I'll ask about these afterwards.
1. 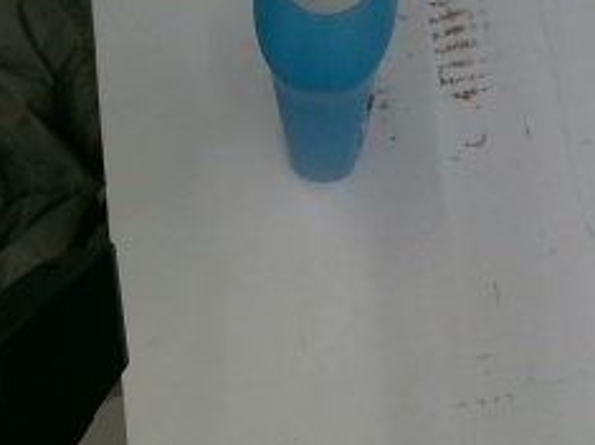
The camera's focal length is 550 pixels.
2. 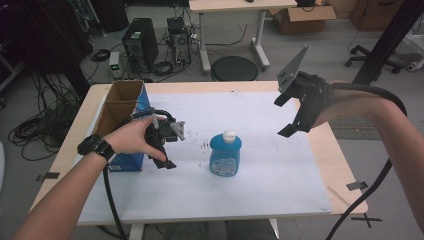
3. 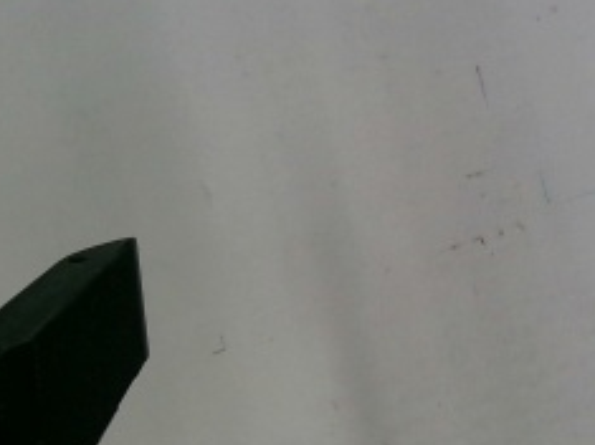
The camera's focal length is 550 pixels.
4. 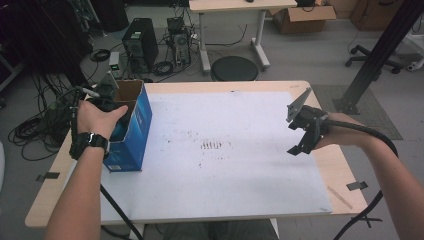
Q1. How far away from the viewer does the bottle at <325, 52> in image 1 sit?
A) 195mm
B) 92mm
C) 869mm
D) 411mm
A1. A

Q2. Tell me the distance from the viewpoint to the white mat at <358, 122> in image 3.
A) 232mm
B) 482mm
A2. A

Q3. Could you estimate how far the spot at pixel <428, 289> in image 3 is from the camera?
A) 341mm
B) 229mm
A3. B

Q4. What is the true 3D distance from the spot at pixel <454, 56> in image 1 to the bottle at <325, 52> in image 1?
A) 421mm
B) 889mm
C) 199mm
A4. C

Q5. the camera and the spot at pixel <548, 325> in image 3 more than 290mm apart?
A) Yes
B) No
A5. B

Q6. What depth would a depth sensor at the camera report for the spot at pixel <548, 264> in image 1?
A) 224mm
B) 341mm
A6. B

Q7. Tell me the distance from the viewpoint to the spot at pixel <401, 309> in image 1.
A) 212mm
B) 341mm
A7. B

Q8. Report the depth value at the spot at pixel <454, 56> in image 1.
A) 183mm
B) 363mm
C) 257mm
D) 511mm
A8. B

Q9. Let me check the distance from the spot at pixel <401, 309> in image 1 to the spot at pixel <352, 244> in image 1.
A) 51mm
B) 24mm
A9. A

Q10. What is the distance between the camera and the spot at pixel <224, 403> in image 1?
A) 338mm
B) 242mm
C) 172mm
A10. A

